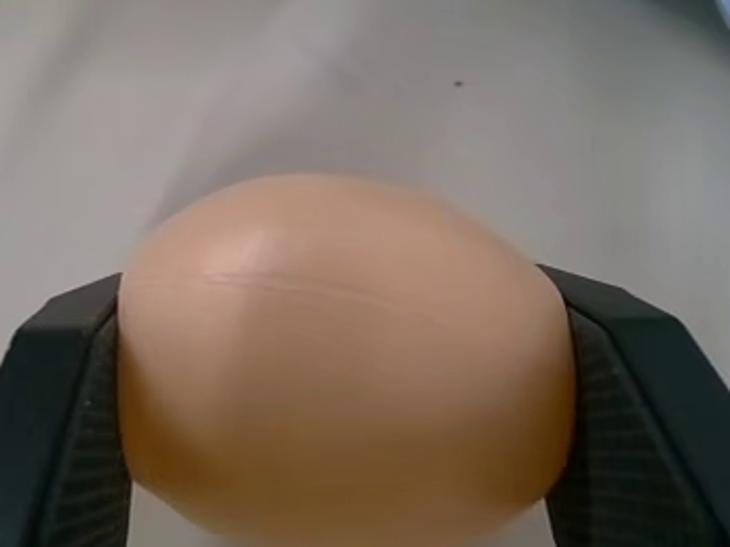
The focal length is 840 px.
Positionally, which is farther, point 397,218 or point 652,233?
point 652,233

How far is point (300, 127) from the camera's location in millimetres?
129

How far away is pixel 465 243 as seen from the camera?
0.265 feet

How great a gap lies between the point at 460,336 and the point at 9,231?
79 mm

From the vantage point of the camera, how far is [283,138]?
0.128 m

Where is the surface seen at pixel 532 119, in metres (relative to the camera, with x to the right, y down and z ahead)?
(0.025, -0.023, 0.126)

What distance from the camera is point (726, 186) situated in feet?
0.386

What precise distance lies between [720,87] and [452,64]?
0.039m

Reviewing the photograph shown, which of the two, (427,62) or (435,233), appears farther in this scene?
(427,62)

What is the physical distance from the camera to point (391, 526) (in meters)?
0.079

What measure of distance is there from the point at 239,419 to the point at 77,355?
0.016 meters

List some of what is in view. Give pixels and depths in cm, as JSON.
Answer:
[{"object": "smooth pale tan-orange loose egg", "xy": [347, 364], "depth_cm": 7.4}]

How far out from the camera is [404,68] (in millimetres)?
133

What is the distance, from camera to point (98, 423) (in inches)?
2.86

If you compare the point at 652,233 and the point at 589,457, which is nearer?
the point at 589,457

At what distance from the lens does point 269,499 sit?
7.8 cm

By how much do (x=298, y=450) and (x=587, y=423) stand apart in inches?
1.07

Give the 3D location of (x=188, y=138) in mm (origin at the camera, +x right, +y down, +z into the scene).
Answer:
(-28, -21, 129)
